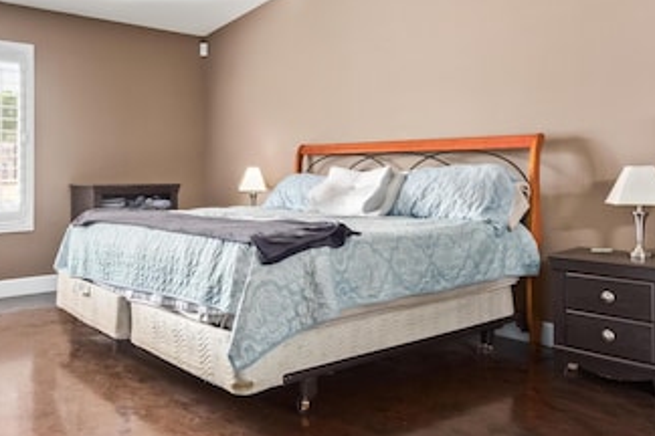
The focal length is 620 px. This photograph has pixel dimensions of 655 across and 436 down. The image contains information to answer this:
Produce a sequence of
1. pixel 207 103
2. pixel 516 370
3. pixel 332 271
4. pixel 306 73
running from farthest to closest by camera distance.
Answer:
pixel 207 103, pixel 306 73, pixel 516 370, pixel 332 271

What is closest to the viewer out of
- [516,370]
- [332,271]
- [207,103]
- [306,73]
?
[332,271]

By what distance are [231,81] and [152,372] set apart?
3.59 m

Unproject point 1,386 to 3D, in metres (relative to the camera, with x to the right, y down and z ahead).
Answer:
(-1.68, 0.87, 3.01)

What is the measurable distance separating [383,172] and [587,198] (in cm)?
121

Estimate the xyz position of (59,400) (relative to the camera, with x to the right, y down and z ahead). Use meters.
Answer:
(-1.29, 0.89, 2.88)

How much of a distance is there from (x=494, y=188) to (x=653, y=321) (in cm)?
105

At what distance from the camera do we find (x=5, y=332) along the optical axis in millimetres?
3983

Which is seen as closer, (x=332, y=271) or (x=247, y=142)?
(x=332, y=271)

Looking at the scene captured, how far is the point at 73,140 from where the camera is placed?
5377 mm

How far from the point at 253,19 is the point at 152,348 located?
3.81 metres

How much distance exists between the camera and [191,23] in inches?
234

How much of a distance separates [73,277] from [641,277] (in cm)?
318

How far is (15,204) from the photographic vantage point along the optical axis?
503 centimetres

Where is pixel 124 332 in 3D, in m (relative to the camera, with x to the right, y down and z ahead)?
(-1.15, 0.65, 3.41)

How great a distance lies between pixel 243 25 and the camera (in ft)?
19.7

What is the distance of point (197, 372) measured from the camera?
2.86m

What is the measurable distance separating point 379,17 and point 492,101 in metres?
1.18

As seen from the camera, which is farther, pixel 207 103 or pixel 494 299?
pixel 207 103

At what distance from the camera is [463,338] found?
12.6 ft

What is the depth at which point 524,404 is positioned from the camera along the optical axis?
3246 millimetres

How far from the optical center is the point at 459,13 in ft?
14.6
